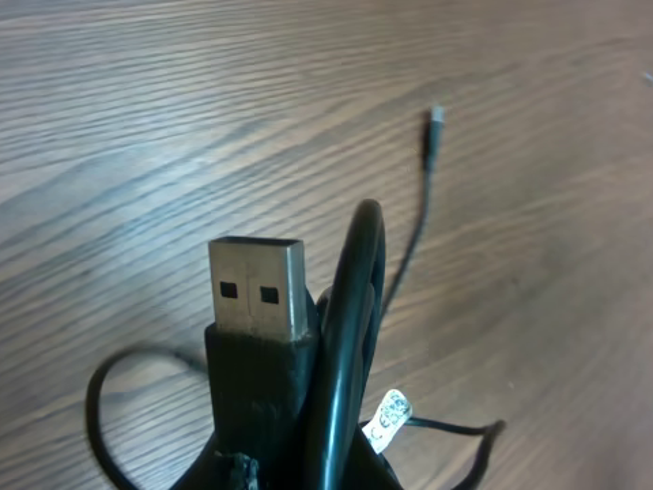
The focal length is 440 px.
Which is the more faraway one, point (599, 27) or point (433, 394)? point (599, 27)
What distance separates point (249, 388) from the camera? roughly 75 millimeters
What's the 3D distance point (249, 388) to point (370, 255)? roughly 35 millimeters
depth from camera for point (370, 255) roughly 91 millimeters
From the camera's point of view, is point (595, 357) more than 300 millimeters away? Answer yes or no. yes
